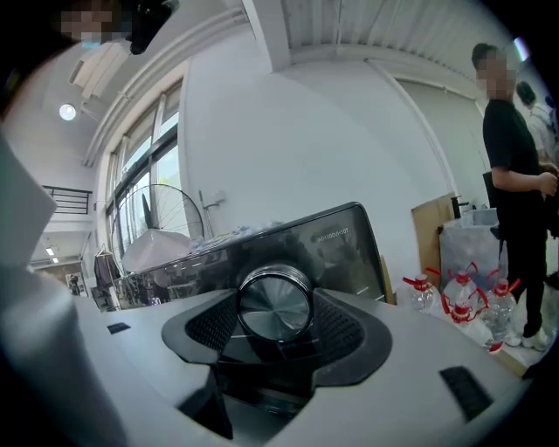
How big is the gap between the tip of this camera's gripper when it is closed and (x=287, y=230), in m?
0.050

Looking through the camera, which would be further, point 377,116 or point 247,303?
point 377,116

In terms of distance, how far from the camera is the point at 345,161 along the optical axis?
79.3cm

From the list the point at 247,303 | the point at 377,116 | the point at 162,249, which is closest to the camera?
the point at 247,303

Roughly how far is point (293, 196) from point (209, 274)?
783 millimetres

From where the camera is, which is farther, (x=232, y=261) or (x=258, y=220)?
(x=258, y=220)

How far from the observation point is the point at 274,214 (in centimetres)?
87.0

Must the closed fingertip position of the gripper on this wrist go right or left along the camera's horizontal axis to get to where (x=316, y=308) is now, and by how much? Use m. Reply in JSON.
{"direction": "right", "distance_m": 0.039}

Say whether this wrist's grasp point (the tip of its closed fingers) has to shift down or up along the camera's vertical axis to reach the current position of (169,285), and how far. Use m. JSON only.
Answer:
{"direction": "down", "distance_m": 0.023}

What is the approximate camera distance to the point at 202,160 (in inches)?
37.80

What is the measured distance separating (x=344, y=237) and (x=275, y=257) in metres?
0.064

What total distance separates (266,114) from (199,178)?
2.453 feet

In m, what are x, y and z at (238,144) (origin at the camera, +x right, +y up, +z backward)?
(-0.307, 0.614, -0.910)

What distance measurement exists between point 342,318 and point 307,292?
0.127ft

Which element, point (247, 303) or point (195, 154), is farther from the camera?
point (195, 154)

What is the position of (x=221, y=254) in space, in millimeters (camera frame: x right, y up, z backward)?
(-55, -30, -121)

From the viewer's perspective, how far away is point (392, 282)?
2.435 ft

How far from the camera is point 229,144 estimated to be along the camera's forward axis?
0.921m

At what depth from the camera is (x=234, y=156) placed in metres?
0.914

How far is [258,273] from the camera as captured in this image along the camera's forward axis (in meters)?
0.107

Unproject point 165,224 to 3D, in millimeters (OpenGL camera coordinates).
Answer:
(-910, -7, -884)

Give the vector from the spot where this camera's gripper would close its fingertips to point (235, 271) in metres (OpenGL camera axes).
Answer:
(-0.033, 0.008, -0.012)

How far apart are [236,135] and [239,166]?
0.282 metres

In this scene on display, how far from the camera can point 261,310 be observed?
103 mm

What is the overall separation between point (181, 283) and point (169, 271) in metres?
0.024

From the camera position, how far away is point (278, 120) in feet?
2.825

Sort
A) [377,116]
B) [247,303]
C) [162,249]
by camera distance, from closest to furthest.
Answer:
[247,303] → [162,249] → [377,116]
